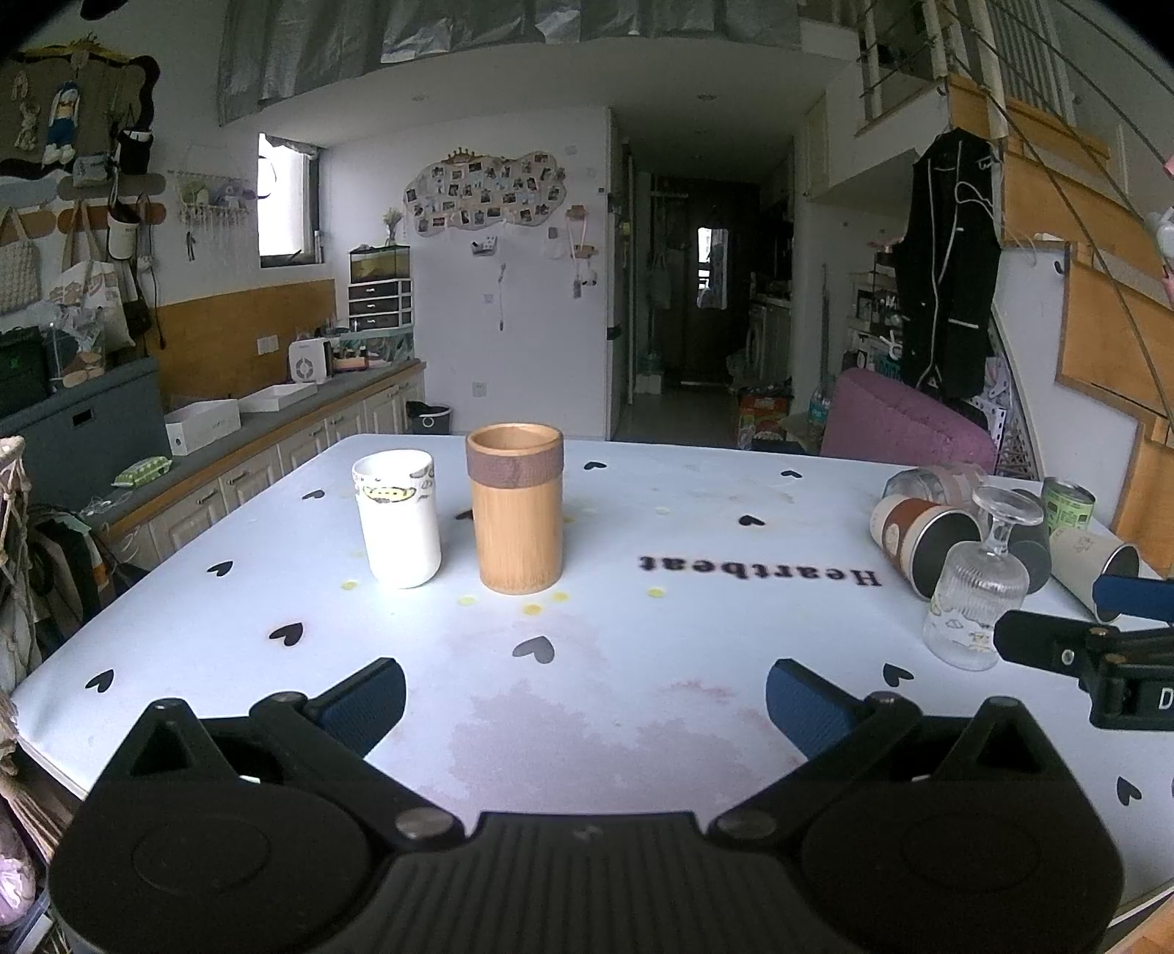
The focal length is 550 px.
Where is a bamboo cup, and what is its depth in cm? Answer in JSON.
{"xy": [516, 507], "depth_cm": 39.1}
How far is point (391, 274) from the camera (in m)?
2.694
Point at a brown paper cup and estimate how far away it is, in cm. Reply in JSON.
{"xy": [921, 536], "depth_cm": 38.7}
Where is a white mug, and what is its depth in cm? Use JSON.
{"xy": [398, 518], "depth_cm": 39.3}
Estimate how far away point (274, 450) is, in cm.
181.7
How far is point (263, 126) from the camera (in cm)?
180.9
